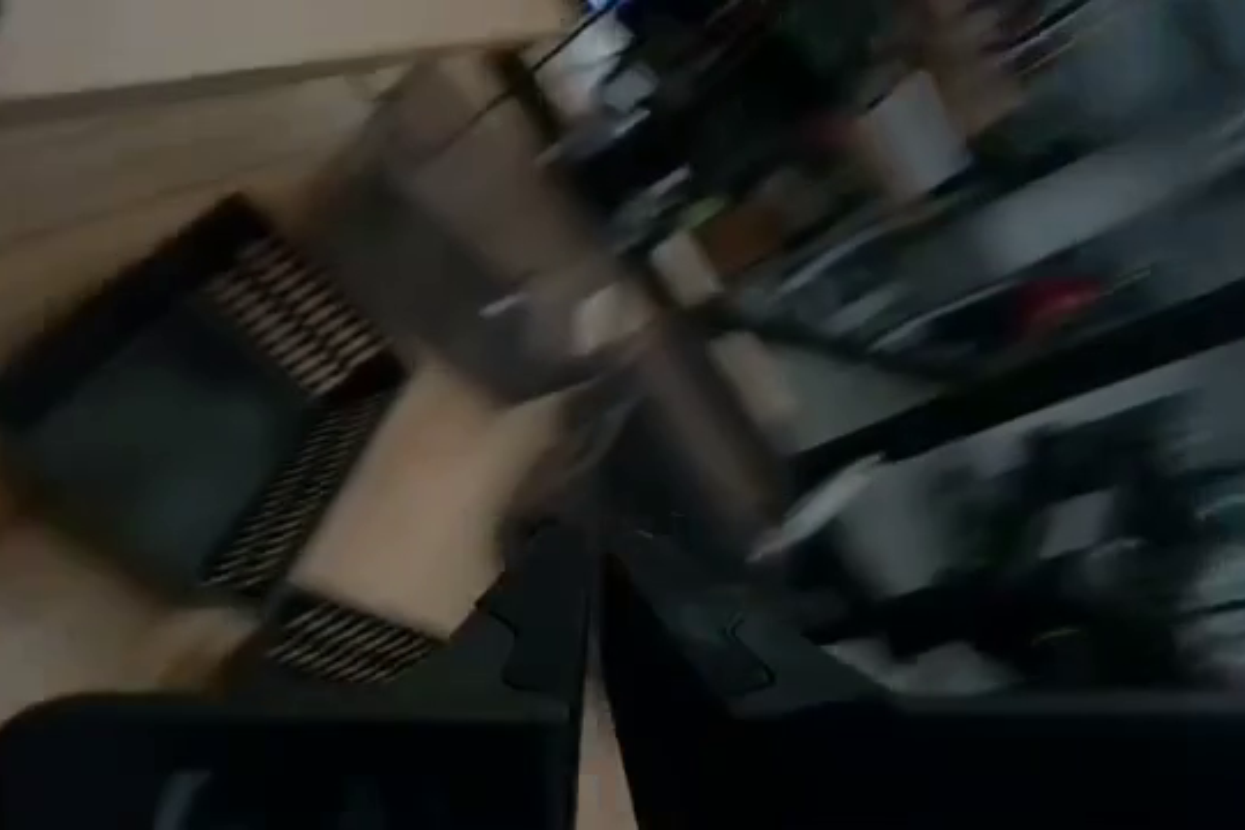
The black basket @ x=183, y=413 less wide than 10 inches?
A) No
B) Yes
B
